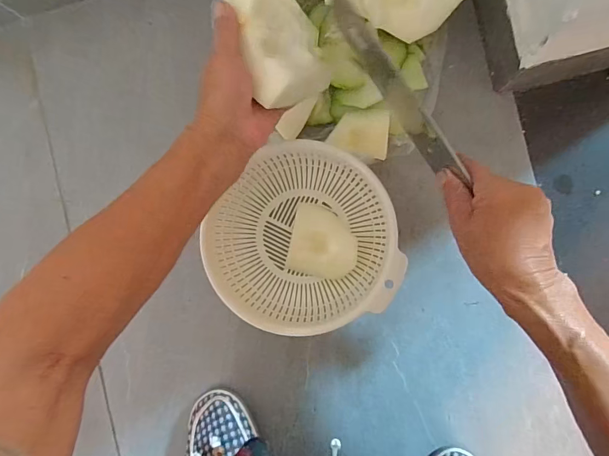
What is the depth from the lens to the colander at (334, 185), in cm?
45.9
